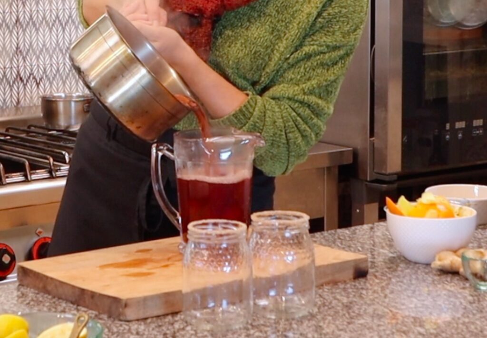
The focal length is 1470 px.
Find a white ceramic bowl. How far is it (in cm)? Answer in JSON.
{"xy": [429, 235], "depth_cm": 249.8}
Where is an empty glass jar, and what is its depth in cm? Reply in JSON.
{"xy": [217, 276], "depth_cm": 219.6}
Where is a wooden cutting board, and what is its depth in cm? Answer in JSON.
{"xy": [147, 276], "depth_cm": 235.0}
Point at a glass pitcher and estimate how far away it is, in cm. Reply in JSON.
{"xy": [207, 175], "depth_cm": 242.9}
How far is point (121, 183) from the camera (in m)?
2.866
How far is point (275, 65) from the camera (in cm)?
271.4
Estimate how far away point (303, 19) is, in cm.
268.2
